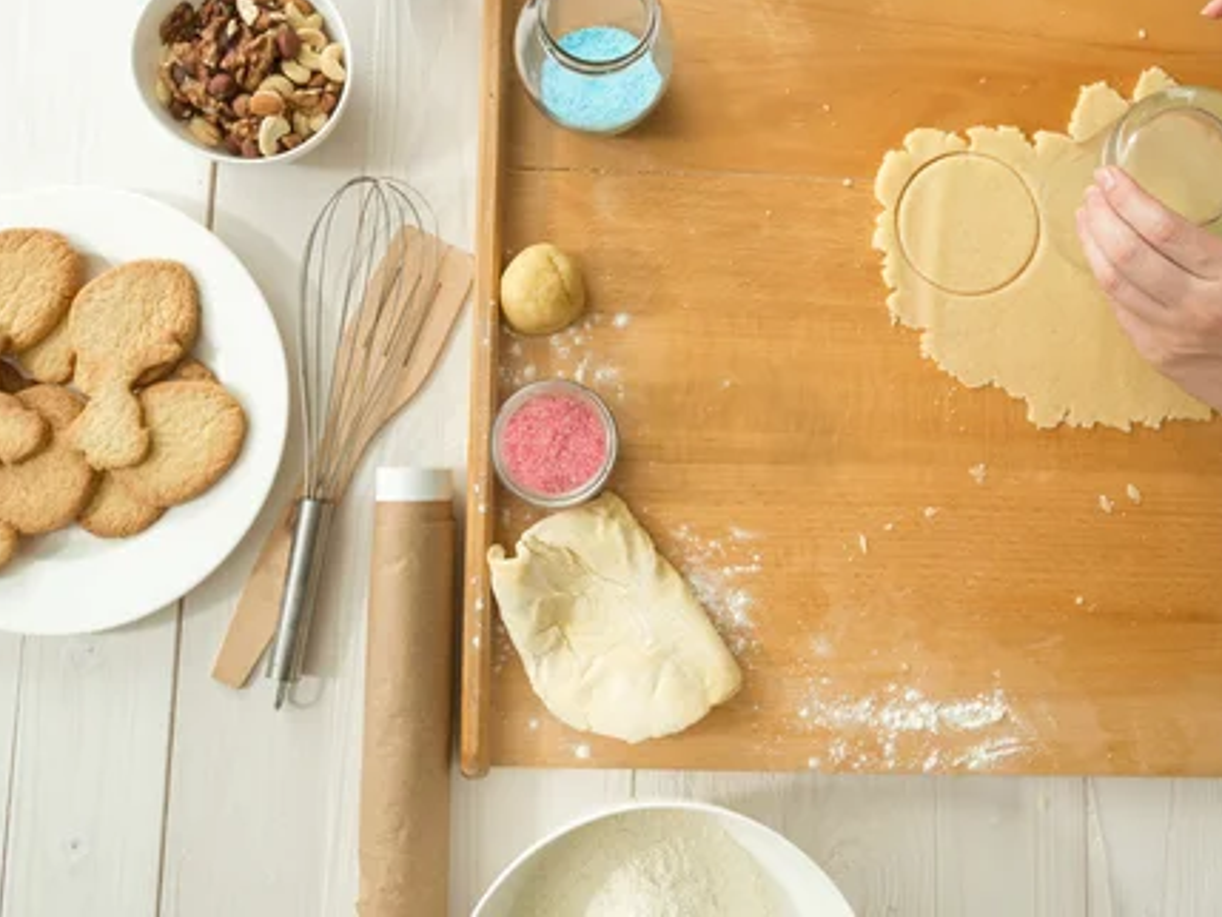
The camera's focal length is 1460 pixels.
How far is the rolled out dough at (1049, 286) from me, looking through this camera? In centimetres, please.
Roughly 80.5 cm.
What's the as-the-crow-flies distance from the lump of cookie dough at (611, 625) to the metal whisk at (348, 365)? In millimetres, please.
Roughly 210 mm.
